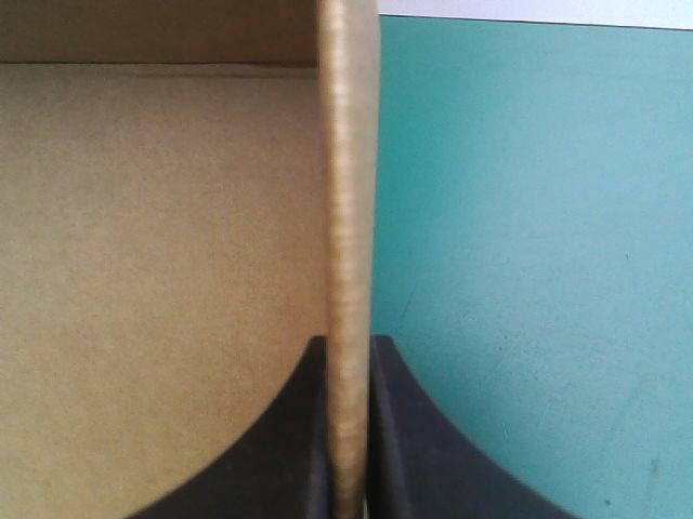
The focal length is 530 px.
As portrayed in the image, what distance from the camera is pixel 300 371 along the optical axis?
0.329ft

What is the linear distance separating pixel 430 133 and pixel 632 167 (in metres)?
0.166

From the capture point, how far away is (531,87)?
47.2cm

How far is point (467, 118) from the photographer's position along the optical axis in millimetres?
482

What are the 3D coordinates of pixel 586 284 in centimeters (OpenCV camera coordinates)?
(18.1, 3.8, 40.5)

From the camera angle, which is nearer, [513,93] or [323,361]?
[323,361]

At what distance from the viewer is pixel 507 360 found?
402 millimetres

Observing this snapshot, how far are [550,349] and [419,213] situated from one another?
15.1 centimetres

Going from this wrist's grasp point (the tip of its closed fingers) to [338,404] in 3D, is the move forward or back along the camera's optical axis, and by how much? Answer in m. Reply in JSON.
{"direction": "back", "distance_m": 0.039}

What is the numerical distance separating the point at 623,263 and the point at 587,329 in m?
0.057

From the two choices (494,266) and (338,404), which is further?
(494,266)

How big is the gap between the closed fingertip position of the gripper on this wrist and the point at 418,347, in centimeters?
31.2

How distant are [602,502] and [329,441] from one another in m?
0.354

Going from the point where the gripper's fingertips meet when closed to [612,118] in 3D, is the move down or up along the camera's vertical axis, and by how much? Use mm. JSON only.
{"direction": "up", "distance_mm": 127}

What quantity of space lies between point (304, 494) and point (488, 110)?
0.456 meters

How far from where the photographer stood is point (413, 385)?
0.095 metres

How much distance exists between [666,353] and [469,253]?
152 mm

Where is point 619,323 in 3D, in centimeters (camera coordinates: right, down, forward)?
(19.8, 6.5, 38.8)

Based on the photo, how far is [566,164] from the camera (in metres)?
0.439

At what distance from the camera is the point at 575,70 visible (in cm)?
46.5

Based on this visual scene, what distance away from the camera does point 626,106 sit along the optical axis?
440 mm

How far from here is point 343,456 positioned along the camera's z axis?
85mm

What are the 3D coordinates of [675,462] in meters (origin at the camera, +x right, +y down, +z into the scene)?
(0.213, 0.148, 0.349)

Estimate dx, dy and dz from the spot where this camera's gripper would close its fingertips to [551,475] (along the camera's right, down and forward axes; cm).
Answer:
(13.9, 13.2, 24.5)
